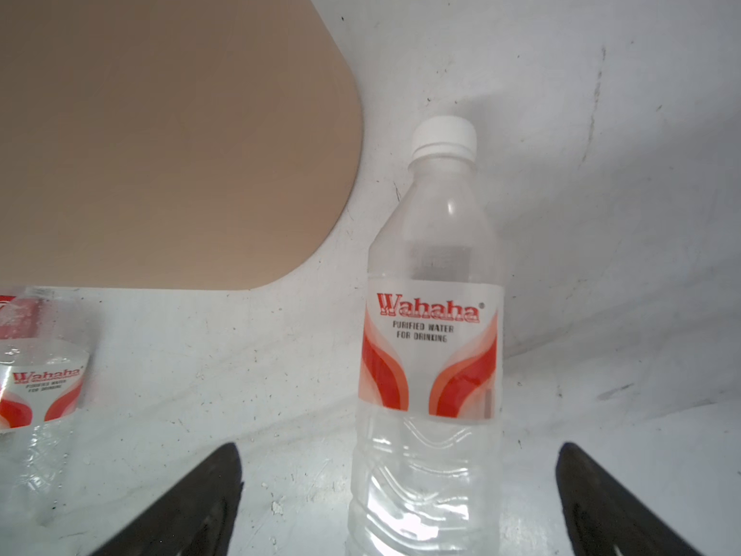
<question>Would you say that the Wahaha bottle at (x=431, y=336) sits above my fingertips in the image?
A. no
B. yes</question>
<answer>B.</answer>
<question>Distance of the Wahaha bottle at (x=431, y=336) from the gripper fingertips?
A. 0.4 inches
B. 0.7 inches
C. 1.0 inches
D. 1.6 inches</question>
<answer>D.</answer>
